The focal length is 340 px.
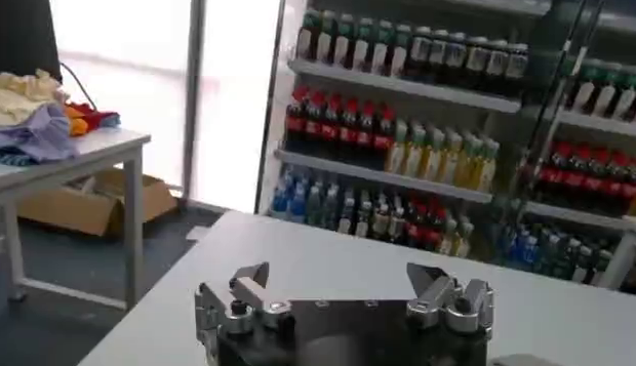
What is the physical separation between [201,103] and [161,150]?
16.56 inches

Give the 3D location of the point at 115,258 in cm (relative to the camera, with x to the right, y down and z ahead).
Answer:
(-98.3, 36.8, 163.3)

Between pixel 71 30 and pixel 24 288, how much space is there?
59.84 inches

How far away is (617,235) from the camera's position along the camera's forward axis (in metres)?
1.48

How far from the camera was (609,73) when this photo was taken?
120.8 centimetres

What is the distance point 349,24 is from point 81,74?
1755mm

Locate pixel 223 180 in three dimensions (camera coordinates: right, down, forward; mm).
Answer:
(-597, -13, 2136)

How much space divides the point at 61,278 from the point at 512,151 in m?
1.92

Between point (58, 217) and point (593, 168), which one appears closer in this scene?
point (593, 168)

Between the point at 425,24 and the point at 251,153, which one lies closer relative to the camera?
the point at 425,24

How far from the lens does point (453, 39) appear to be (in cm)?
125.0

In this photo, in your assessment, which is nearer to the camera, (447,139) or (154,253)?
(447,139)

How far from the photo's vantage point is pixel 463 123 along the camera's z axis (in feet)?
5.24

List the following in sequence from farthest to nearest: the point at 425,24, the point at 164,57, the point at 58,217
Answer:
the point at 164,57 > the point at 58,217 > the point at 425,24

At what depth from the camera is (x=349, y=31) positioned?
127.4 cm

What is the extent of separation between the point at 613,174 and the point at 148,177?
2361mm

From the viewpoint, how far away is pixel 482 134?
4.707ft

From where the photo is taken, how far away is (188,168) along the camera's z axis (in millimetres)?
2092

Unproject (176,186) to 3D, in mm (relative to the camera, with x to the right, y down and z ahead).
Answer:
(-911, 20, 2187)

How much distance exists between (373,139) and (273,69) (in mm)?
463

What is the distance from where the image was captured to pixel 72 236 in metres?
1.74

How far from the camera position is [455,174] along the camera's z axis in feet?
4.38

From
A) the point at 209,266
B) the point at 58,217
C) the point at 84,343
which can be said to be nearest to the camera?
the point at 209,266
